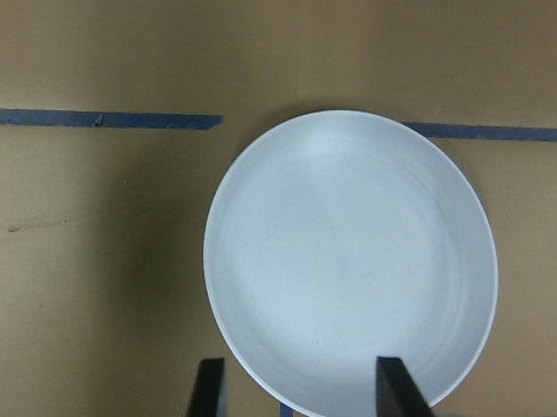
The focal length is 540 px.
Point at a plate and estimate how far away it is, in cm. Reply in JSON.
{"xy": [350, 245], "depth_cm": 38.6}
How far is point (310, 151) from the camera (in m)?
0.36
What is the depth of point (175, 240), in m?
0.37
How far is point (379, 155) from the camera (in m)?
0.37
